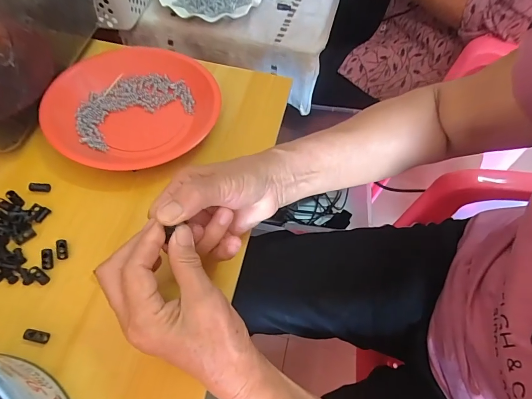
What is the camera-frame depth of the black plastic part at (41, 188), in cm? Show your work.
Edge pixels: (28, 187), (51, 188)
Actual size parallel to the image plane ≈ 2.4 cm
Size in pixels = √((51 − 28)² + (188 − 187)²) = 23 px
Focal length ≈ 320 px
Distance = focal length × actual size / size in pixels = 320 × 2.4 / 23 = 33.4 cm
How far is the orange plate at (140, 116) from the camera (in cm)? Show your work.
Edge pixels: (38, 109), (220, 109)
Actual size parallel to the image plane ≈ 21.9 cm
Size in pixels = 220 − 38 = 182 px
Distance = focal length × actual size / size in pixels = 320 × 21.9 / 182 = 38.5 cm
